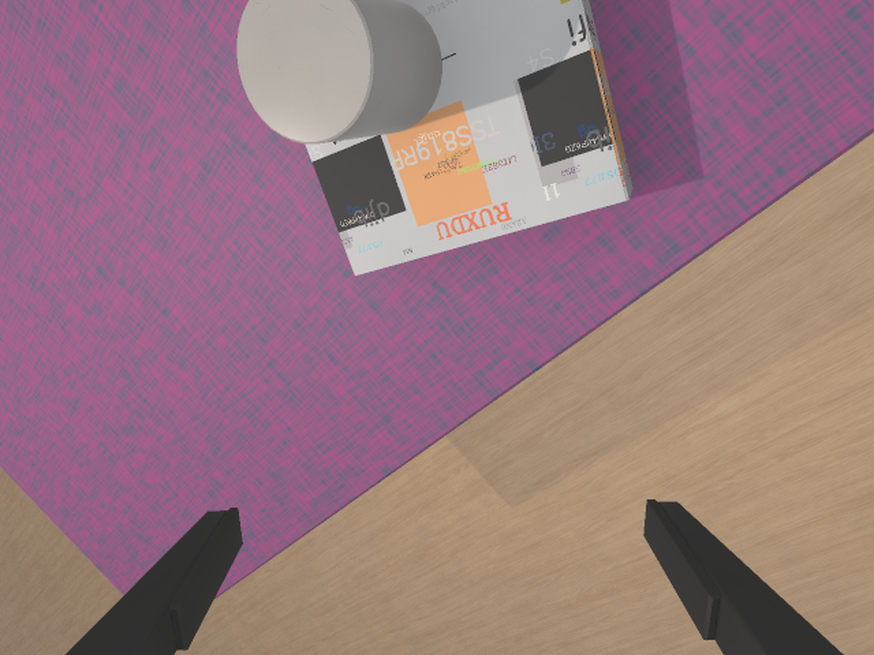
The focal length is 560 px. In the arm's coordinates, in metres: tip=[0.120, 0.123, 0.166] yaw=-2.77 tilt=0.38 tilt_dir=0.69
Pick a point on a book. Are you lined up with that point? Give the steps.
Book: pixel (484, 138)
Spot straight below the gripper: (563, 288)
Offset right in the image ~ -0.031 m
Offset up in the image ~ 0.073 m
Image right, in the arm's axes = (cos(yaw), sin(yaw)) = (cos(-2.77), sin(-2.77)) = (-0.932, -0.363)
Image up, in the arm's axes = (-sin(yaw), cos(yaw)) = (0.363, -0.932)
Move = offset right * image right + offset up * image up = -0.031 * (-0.932, -0.363) + 0.073 * (0.363, -0.932) = (0.055, -0.057) m
Goal = tip + move = (0.120, 0.123) + (0.055, -0.057) = (0.175, 0.066) m
Distance to move = sqrt(0.055**2 + (-0.057)**2) = 0.079 m
Lined up (within 0.02 m)? 0.079 >= 0.02, so no
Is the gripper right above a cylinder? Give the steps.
Cylinder: pixel (337, 67)
Spot straight below the gripper: (563, 288)
Offset right in the image ~ -0.062 m
Offset up in the image ~ 0.099 m
Image right, in the arm's axes = (cos(yaw), sin(yaw)) = (cos(-2.77), sin(-2.77)) = (-0.932, -0.363)
Image up, in the arm's axes = (-sin(yaw), cos(yaw)) = (0.363, -0.932)
Move = offset right * image right + offset up * image up = -0.062 * (-0.932, -0.363) + 0.099 * (0.363, -0.932) = (0.094, -0.070) m
Goal = tip + move = (0.120, 0.123) + (0.094, -0.070) = (0.214, 0.053) m
Distance to move = sqrt(0.094**2 + (-0.070)**2) = 0.117 m
Lined up (within 0.02 m)? 0.117 >= 0.02, so no
